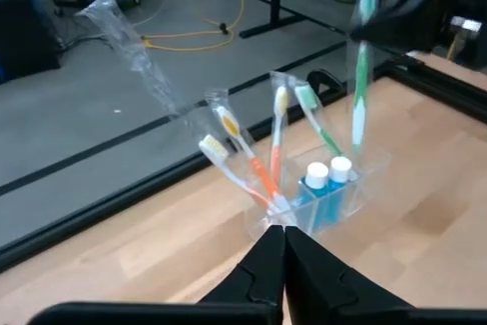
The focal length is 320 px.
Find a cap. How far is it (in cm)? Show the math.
Pixel: (315, 178)
Endpoints: (313, 188), (320, 162)
Span in pixels = √((320 - 313)² + (188 - 162)²) = 27 px
Real span ≈ 3.0 cm
Depth = focal length · real span / span in pixels = 320 · 3.0 / 27 = 35.6 cm
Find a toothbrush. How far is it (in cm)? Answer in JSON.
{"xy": [304, 94], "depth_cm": 35.0}
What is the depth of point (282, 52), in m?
2.675
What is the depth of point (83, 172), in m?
1.694
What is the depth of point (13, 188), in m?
1.610
